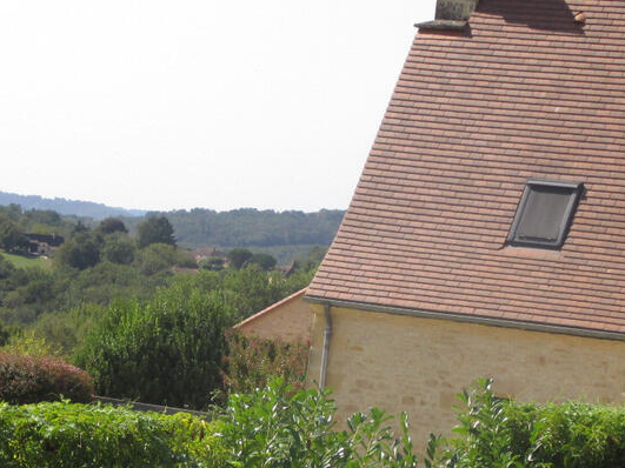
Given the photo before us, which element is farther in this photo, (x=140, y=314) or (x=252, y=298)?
(x=252, y=298)

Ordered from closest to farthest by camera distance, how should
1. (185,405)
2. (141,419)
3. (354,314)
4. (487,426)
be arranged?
(141,419) → (487,426) → (354,314) → (185,405)

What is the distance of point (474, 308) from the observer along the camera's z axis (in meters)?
16.1

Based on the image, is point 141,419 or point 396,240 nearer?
point 141,419

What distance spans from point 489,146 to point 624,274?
2952mm

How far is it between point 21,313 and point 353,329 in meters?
51.3

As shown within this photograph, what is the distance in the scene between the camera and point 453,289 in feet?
53.6

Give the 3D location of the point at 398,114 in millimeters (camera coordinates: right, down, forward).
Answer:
(1278, -1768, 18623)

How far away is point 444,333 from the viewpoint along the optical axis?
1645 cm

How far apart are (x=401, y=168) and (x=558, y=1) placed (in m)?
3.80

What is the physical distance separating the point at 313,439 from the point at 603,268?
884 centimetres

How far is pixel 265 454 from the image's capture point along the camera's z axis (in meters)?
7.92

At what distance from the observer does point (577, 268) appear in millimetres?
16175

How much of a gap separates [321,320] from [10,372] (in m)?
4.99

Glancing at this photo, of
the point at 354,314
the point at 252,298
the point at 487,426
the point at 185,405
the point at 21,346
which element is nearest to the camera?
the point at 487,426

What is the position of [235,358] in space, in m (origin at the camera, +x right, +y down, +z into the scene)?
(-1.68, 2.73, 27.31)

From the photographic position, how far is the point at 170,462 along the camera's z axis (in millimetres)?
7421

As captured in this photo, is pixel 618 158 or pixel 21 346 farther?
pixel 21 346

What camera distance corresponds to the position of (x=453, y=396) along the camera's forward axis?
54.2 ft

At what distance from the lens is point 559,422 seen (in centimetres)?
879

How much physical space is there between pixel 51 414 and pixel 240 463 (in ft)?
4.30

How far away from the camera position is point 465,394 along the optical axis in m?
9.43

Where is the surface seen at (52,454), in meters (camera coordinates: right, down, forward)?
(-1.49, 1.26, 7.10)
